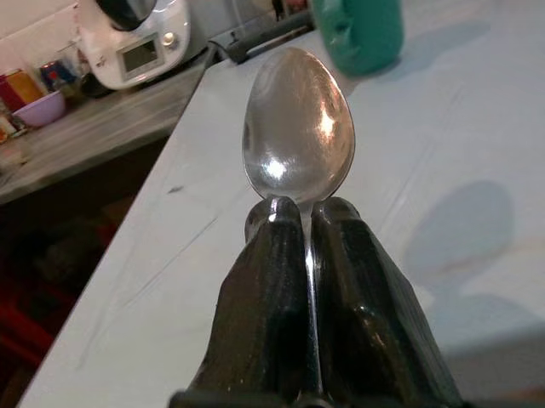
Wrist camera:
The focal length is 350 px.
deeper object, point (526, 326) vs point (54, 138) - Point (54, 138).
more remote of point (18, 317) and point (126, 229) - Point (18, 317).
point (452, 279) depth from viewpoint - 134 mm.
